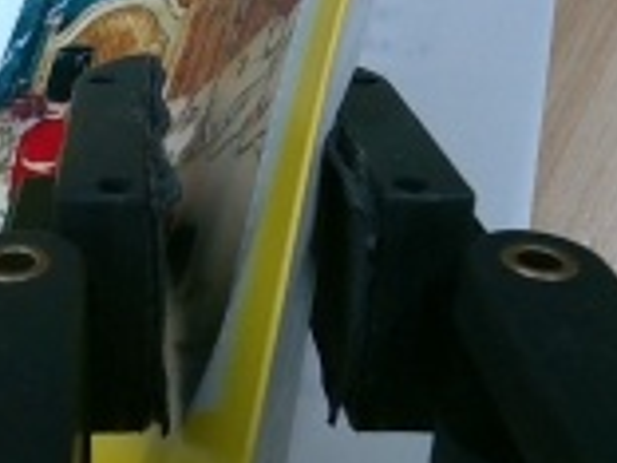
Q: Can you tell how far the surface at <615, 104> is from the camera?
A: Close to 6 in.
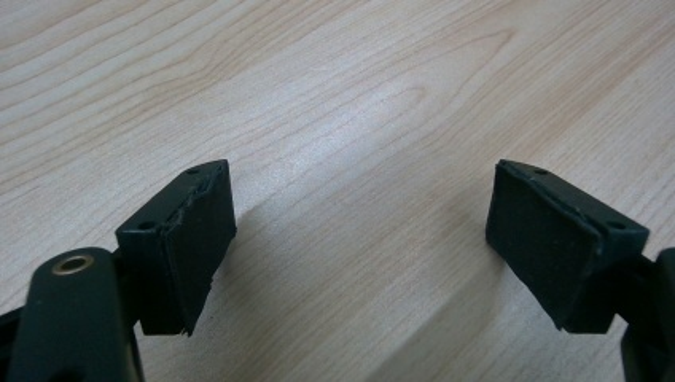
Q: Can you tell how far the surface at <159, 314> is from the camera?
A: Close to 3 in.
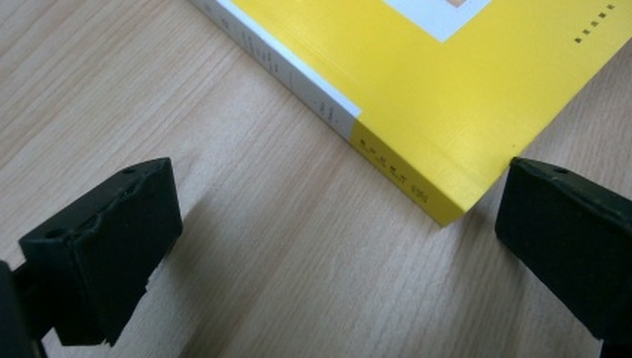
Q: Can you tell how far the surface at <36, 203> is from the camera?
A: Close to 4 in.
